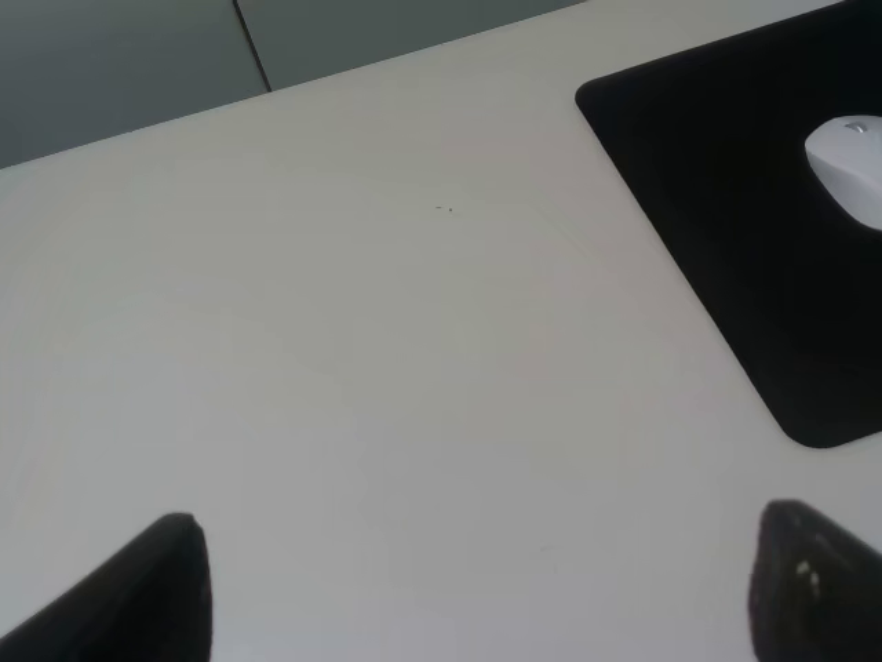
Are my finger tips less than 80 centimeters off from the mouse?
yes
